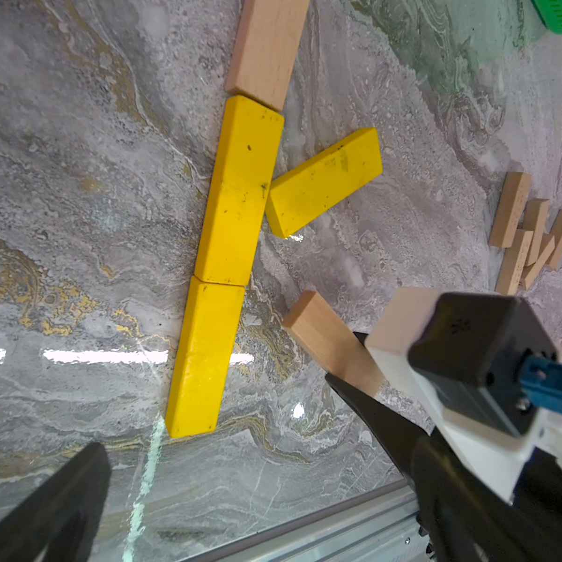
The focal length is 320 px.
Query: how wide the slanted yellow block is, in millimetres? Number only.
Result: 33
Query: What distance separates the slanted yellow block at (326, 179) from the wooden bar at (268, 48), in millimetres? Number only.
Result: 74
